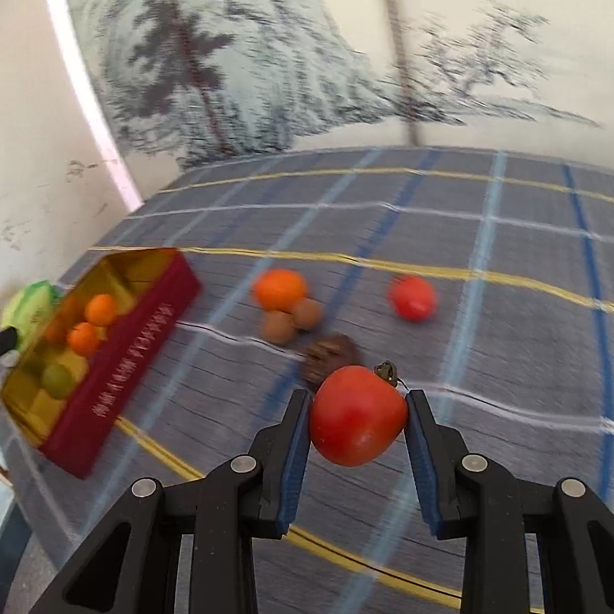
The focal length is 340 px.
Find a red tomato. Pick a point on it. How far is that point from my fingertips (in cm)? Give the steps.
Where the fingertips would meet: pixel (360, 406), depth ≈ 12.9 cm
Red tomato: pixel (360, 415), depth ≈ 10.2 cm
Ahead = object depth − fingertip depth = 10.2 − 12.9 = -2.7 cm
Right of the fingertips ≈ 0.0 cm
Down from the fingertips ≈ -0.5 cm
Straight-line distance = √(ahead² + right² + down²) = √((-2.7)² + 0.0² + (-0.5)²) = 2.7 cm
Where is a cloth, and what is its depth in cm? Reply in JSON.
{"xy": [579, 358], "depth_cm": 19.0}
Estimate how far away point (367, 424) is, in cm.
10.1
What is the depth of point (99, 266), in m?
0.343
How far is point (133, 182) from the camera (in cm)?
95.3
